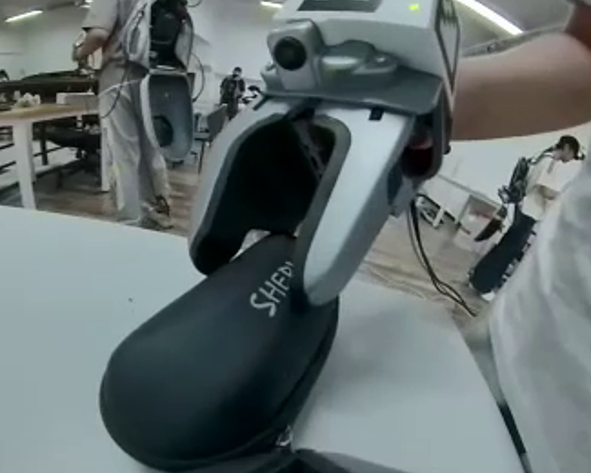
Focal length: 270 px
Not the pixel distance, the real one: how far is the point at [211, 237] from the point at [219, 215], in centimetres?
1 centimetre
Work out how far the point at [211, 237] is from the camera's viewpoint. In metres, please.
0.14 metres
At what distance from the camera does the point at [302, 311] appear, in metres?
0.11 metres
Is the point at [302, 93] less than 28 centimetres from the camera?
yes
